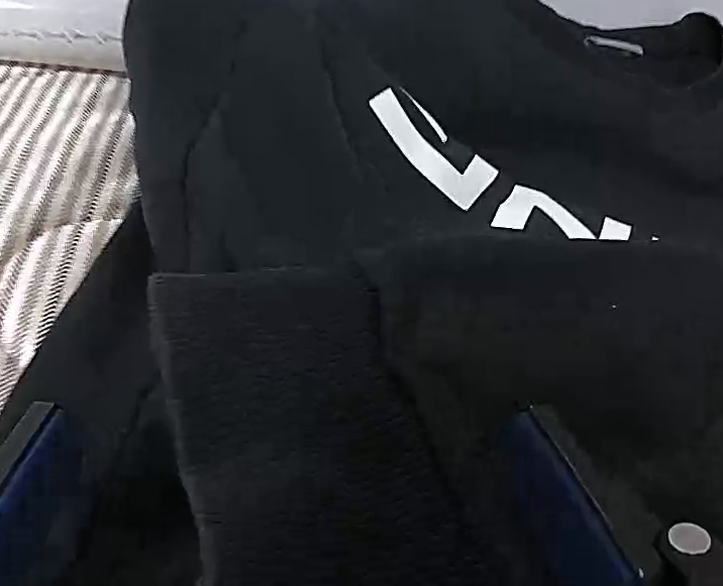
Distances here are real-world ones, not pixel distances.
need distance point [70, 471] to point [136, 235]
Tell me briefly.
Roughly 10.0 cm.

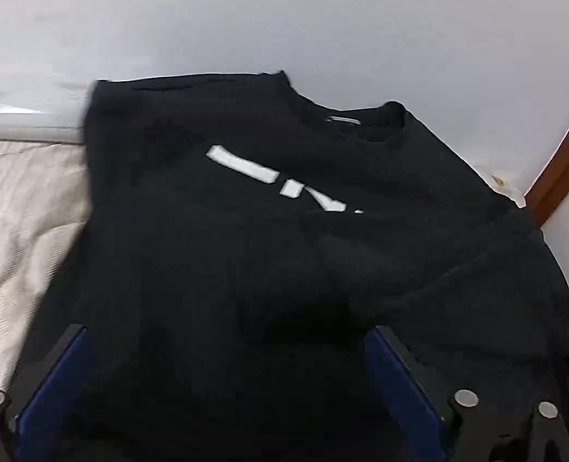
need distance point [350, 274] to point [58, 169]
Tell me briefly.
Roughly 23.8 cm.

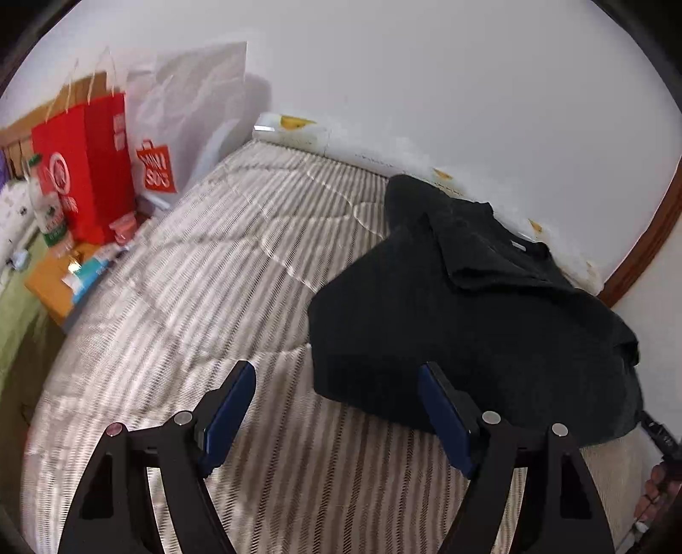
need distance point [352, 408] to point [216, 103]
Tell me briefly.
Roughly 43.2 cm.

